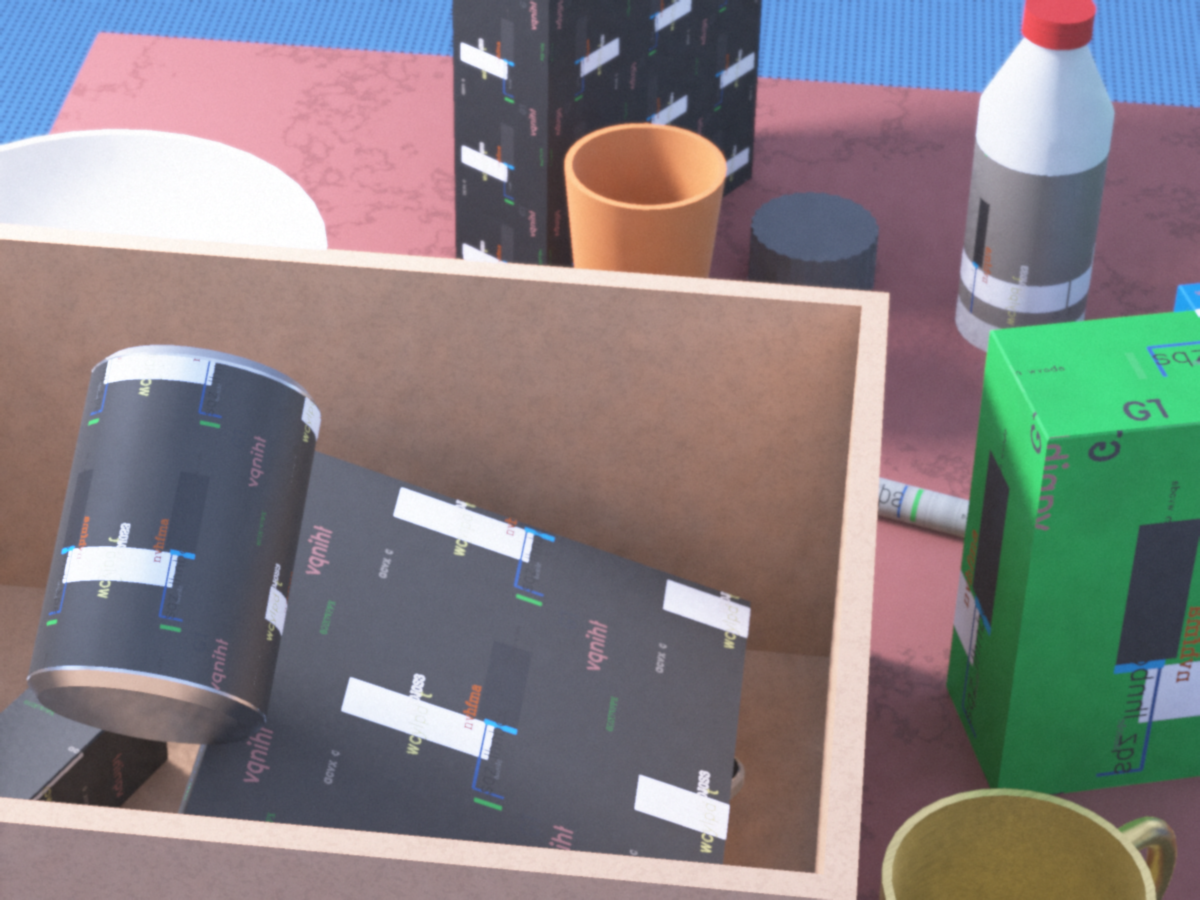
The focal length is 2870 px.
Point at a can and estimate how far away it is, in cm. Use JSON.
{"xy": [176, 546], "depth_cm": 86.5}
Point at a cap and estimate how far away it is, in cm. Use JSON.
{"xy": [813, 243], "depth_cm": 130.9}
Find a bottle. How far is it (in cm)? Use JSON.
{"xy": [1036, 179], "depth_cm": 123.4}
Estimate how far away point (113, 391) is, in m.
0.889
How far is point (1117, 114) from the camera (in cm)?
146.4
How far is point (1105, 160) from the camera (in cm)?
124.5
